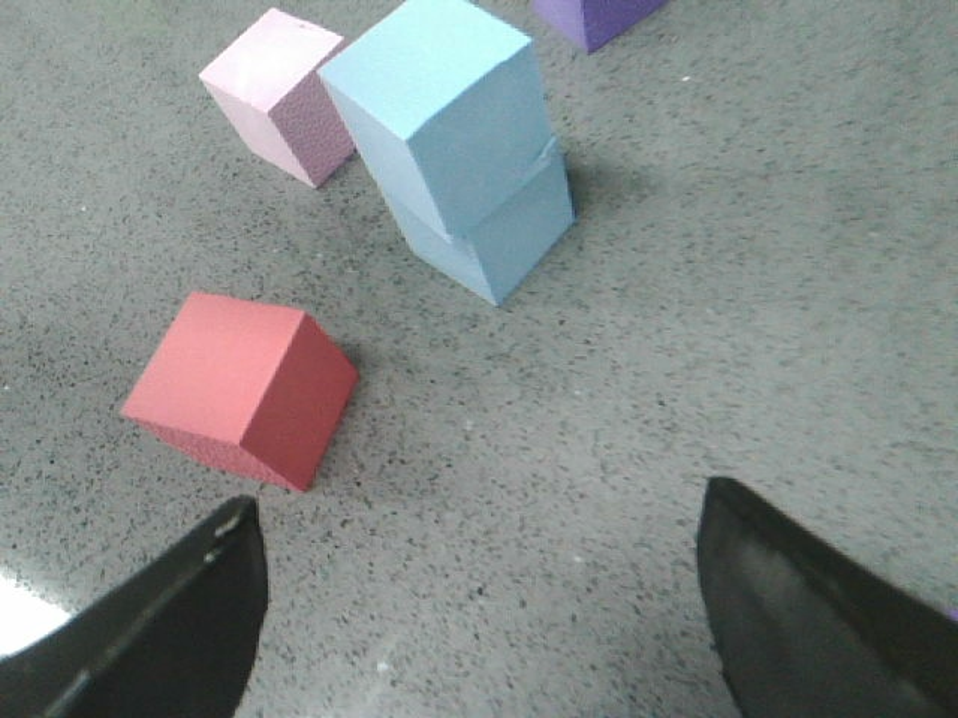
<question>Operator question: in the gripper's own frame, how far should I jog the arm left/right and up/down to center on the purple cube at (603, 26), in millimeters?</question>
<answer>It's 67 mm to the right and 91 mm up in the gripper's frame.</answer>
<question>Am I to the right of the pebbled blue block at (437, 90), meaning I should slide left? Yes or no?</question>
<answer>yes</answer>
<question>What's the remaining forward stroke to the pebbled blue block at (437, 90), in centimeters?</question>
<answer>18.0 cm more.</answer>
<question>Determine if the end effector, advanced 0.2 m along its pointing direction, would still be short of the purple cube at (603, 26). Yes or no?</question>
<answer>yes</answer>
